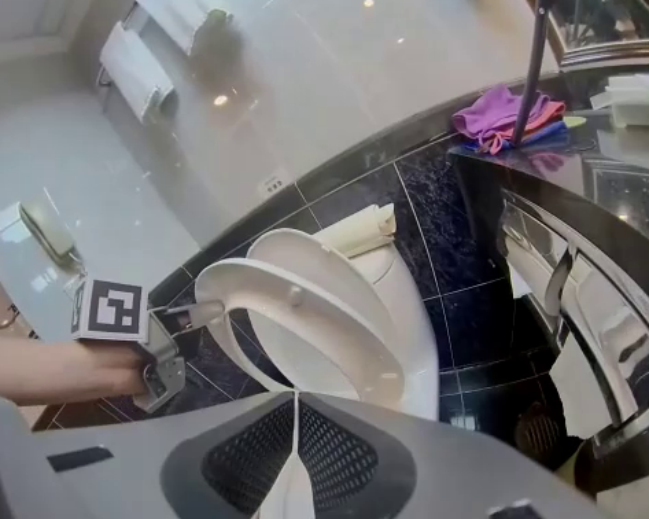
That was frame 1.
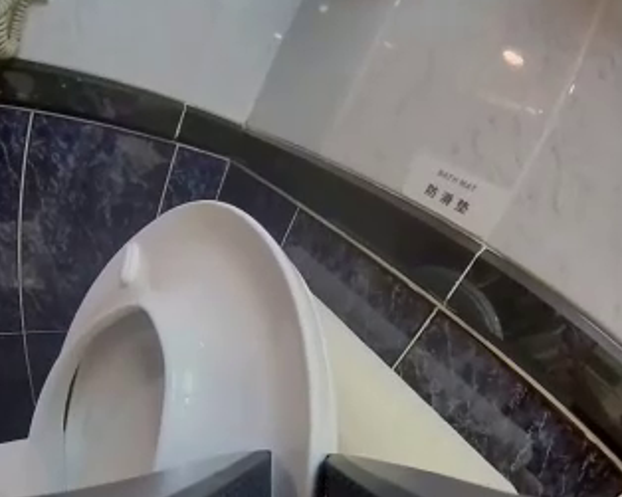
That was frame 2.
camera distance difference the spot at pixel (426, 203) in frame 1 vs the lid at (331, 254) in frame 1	11.4 cm
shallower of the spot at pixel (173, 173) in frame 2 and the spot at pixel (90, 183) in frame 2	The spot at pixel (90, 183) in frame 2
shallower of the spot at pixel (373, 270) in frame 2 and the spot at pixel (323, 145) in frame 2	The spot at pixel (373, 270) in frame 2
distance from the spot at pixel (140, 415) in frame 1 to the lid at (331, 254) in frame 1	64.4 cm
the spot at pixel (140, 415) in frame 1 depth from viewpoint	32.5 cm
